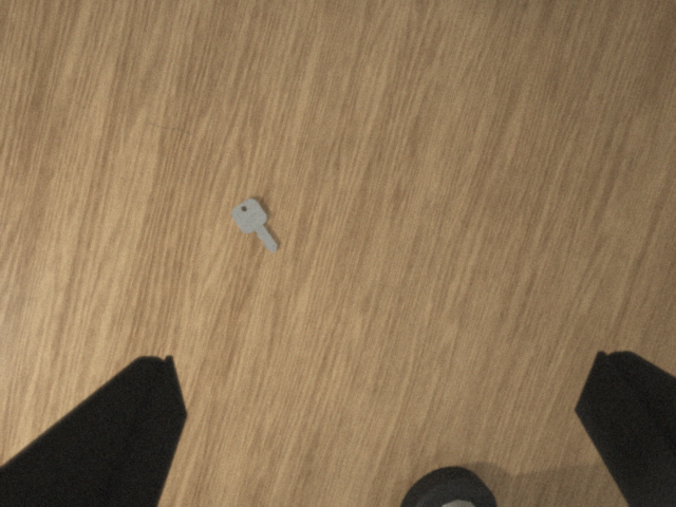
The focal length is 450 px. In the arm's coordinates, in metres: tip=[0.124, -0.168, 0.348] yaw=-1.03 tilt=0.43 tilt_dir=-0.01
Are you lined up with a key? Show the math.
Key: pixel (254, 222)
Going straight down, the gripper lands at: (264, 230)
Gap right in the image ≈ -0.007 m
Gap up in the image ≈ 0.005 m
Image right, in the arm's axes = (cos(yaw), sin(yaw)) = (cos(-1.03), sin(-1.03)) = (0.515, -0.857)
Image up, in the arm's axes = (-sin(yaw), cos(yaw)) = (0.857, 0.515)
Move = gap right × image right + gap up × image up = -0.007 × (0.515, -0.857) + 0.005 × (0.857, 0.515) = (0.001, 0.009) m
Goal = tip + move = (0.124, -0.168) + (0.001, 0.009) = (0.125, -0.159) m
Length of the move = √(0.001² + 0.009²) = 0.009 m
Lined up (within 0.02 m)? 0.009 < 0.02, so yes
